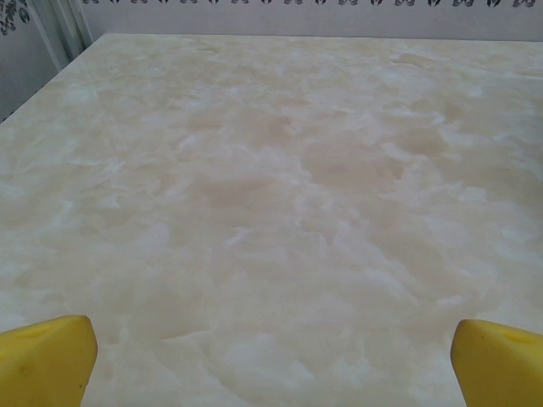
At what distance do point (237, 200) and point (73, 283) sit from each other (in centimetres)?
10.5

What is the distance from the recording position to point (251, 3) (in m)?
0.404

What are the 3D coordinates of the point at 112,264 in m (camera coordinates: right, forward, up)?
(-0.089, 0.201, -0.034)

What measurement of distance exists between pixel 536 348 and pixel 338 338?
103 mm

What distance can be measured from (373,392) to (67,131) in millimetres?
294

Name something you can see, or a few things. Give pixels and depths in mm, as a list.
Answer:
- table (276, 166): 257 mm

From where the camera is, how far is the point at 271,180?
24.6 cm

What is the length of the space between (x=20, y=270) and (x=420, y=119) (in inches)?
11.78

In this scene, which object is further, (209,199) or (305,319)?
(209,199)

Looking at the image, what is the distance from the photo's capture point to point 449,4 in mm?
380

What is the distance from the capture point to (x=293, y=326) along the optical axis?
172 mm

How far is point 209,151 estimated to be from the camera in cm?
27.1

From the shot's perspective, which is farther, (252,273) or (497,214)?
(497,214)

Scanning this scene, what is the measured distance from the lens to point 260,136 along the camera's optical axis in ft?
0.928

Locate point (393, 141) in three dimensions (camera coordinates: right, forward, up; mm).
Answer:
(93, 274, 47)

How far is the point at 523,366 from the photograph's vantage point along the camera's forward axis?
69 mm

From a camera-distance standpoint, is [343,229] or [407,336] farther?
[343,229]

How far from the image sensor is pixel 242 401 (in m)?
0.150
